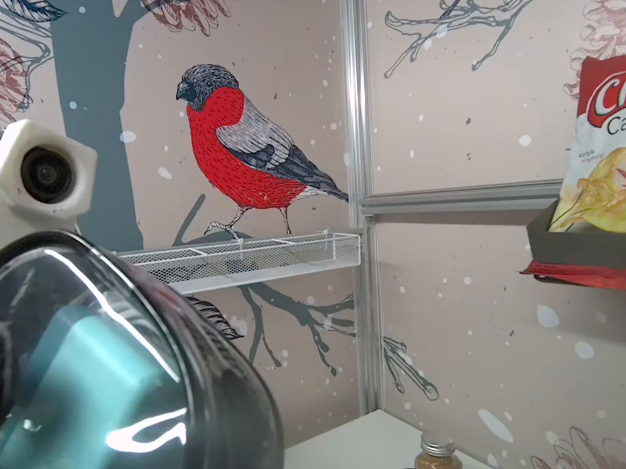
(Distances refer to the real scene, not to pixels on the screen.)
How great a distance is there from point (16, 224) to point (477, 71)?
72.3 cm

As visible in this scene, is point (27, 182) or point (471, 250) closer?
point (27, 182)

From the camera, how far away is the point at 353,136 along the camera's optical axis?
2.946 ft

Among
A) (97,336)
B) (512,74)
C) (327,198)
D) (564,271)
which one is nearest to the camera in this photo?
(97,336)

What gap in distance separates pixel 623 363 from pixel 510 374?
0.158 m

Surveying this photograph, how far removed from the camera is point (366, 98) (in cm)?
89.9

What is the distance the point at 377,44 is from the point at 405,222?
333 millimetres

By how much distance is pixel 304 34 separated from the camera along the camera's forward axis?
2.752 ft

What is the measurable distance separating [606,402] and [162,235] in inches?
27.23

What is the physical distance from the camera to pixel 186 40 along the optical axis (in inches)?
27.84

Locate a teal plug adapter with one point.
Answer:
(95, 430)

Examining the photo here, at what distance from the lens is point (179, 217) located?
2.314 ft

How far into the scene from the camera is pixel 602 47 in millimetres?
592

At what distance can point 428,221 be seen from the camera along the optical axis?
0.813 meters

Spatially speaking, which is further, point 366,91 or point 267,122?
point 366,91

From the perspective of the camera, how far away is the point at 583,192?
51.6 centimetres

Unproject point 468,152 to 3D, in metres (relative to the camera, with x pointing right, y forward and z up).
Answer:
(0.255, 0.741, 0.125)

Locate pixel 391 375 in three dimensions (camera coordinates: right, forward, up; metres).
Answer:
(0.165, 0.914, -0.286)
